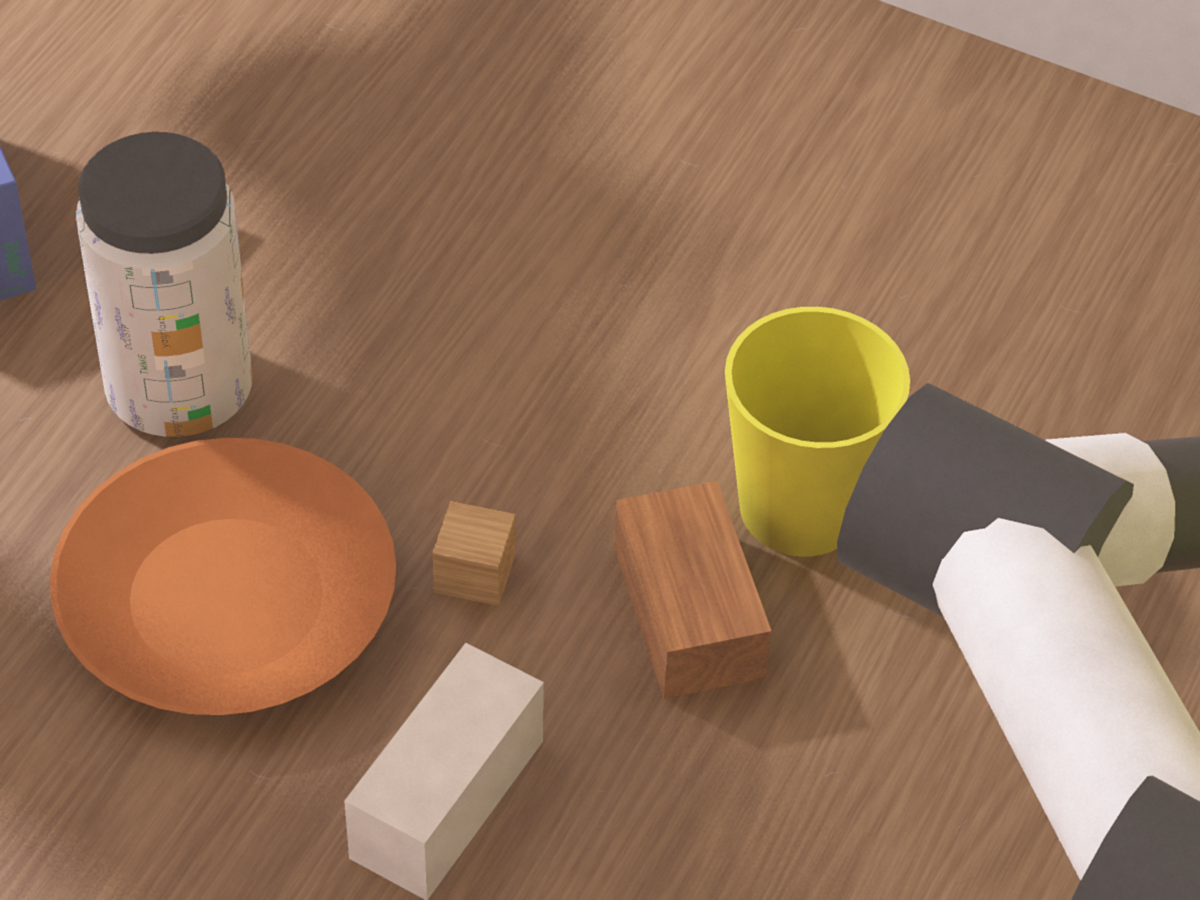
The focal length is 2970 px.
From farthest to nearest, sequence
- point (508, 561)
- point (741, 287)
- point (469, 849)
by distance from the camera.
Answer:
1. point (741, 287)
2. point (508, 561)
3. point (469, 849)

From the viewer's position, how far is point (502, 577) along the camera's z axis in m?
1.40

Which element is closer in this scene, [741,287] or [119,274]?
[119,274]

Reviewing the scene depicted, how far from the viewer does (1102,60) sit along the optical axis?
162.5 cm

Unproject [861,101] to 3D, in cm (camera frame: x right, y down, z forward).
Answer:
(14.3, -19.0, 162.0)

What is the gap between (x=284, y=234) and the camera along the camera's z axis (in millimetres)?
1548

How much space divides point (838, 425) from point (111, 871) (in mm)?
406

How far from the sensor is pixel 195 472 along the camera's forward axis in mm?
1427

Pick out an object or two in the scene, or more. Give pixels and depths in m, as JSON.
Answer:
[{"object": "block", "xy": [691, 589], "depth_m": 1.364}]

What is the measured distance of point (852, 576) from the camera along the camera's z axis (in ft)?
4.65

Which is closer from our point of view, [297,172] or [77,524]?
[77,524]

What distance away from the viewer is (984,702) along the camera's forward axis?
1374mm

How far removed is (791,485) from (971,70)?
1.209 ft

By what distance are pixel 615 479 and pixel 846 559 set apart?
0.32 meters

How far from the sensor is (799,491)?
4.506 ft

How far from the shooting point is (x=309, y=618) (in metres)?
1.39

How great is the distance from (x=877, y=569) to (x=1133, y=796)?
0.18m

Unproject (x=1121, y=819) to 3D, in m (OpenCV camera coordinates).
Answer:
(0.172, 0.122, 0.981)
